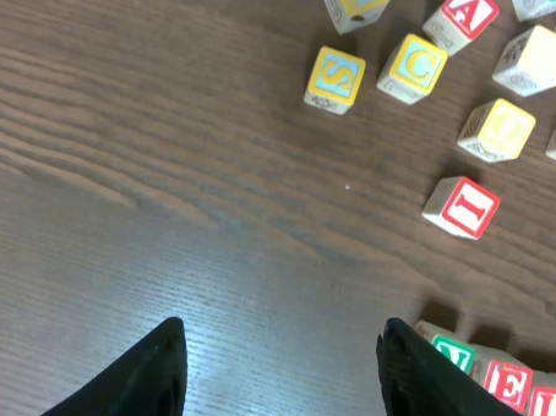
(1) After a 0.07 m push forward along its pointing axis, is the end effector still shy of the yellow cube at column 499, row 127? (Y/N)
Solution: Y
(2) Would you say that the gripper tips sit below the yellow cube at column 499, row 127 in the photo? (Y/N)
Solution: Y
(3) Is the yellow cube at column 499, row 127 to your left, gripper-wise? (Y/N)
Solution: N
